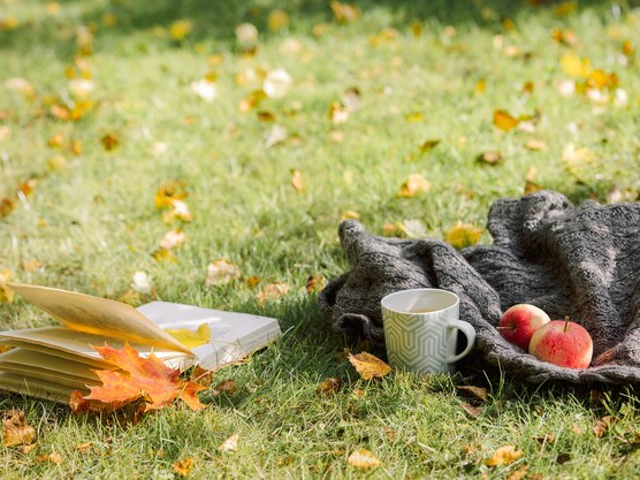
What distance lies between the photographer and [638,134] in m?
3.20

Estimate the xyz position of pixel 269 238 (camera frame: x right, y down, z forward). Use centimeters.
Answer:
(-16, 0, 281)

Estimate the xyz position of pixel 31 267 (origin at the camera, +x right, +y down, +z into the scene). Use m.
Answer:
(-0.95, 0.09, 2.84)

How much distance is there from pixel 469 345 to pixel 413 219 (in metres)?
0.99

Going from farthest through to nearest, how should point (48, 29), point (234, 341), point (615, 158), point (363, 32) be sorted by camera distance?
1. point (48, 29)
2. point (363, 32)
3. point (615, 158)
4. point (234, 341)

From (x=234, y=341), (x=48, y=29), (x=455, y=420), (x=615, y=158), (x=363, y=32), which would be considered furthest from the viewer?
(x=48, y=29)

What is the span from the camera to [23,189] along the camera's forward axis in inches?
134

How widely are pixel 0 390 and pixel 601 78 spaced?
266cm

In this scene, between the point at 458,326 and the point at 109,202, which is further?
the point at 109,202

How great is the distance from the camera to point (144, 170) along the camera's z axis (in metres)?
3.54

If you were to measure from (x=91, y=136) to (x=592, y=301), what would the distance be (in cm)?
267

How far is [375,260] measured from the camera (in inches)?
83.3

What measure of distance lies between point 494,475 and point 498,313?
1.80 feet

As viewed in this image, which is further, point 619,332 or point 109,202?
point 109,202

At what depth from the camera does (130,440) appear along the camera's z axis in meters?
1.77

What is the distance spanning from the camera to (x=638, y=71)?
3.71 m

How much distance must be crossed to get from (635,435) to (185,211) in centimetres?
188

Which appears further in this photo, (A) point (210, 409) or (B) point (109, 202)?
(B) point (109, 202)

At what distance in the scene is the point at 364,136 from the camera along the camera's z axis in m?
3.52

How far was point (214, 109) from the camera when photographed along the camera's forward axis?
408cm

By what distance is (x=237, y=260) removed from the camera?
2.71 m

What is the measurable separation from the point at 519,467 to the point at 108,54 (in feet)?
13.7

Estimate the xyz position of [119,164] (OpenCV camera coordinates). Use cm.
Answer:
(-84, -32, 361)
